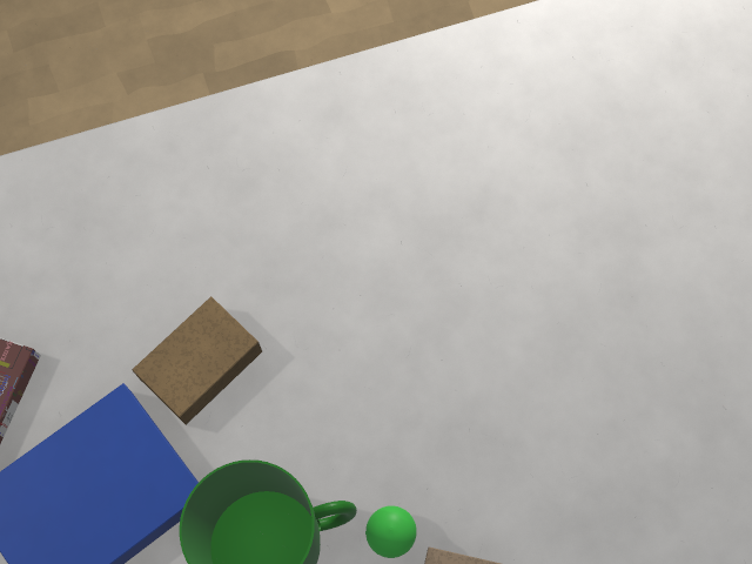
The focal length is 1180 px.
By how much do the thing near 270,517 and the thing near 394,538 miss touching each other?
0.018 m

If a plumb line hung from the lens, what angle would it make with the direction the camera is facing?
19 degrees

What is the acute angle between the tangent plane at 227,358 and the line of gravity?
89 degrees

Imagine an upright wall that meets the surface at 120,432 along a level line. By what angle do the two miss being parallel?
90 degrees

